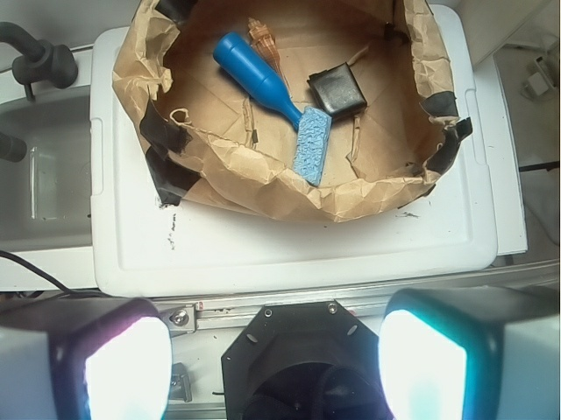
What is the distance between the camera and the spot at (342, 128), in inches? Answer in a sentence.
From where the picture was taken, the spot at (342, 128) is about 11.5 inches away.
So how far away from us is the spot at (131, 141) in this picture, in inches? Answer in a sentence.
The distance between the lens and the spot at (131, 141) is 12.0 inches.
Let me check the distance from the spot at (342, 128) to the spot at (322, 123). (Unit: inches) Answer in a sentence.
In the real scene, the spot at (342, 128) and the spot at (322, 123) are separated by 1.3 inches, point to point.
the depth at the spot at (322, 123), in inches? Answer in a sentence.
In camera coordinates, the spot at (322, 123) has a depth of 10.7 inches.
